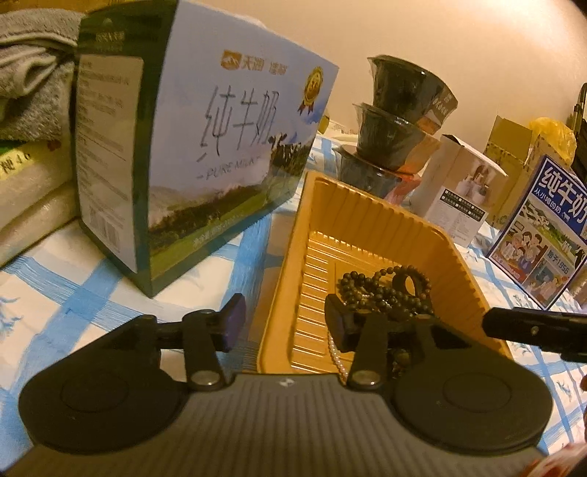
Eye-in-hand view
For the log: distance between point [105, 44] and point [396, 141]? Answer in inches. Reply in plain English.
Going straight from point [105, 44] to point [396, 141] covers 15.4 inches.
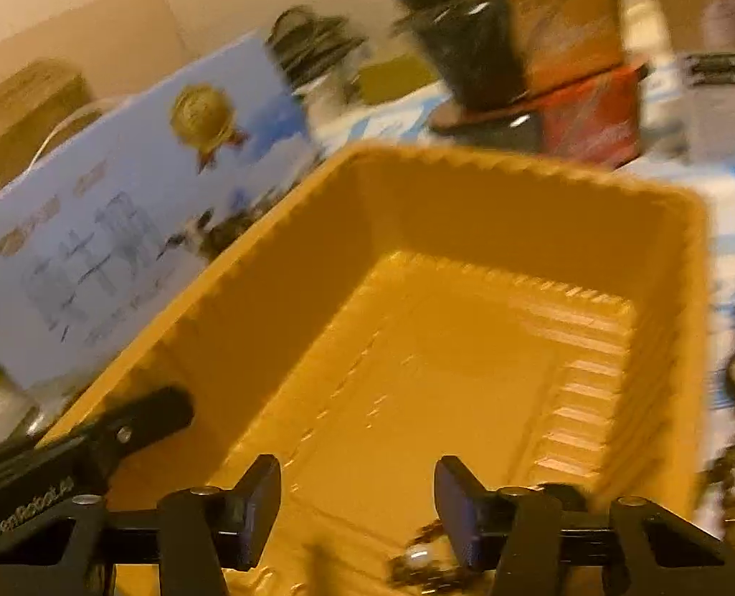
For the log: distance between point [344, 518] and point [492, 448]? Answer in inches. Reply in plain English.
Going straight from point [344, 518] to point [492, 448] covers 2.8 inches.
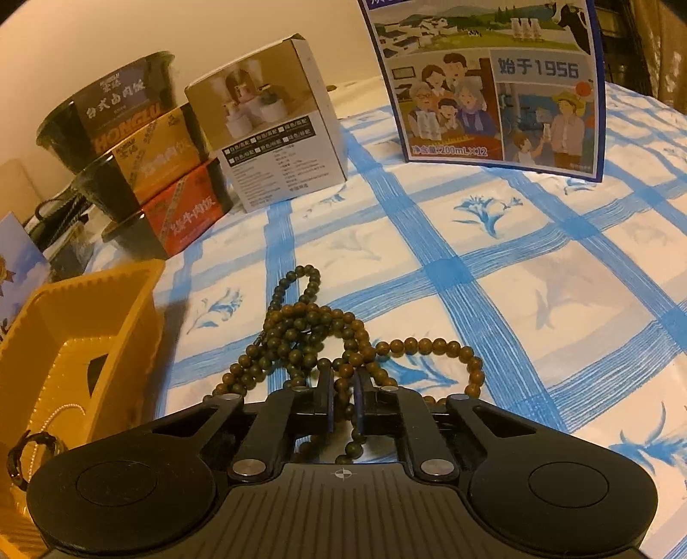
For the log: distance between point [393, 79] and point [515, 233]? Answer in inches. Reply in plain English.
Going straight from point [393, 79] to point [515, 233] covers 8.1 inches.
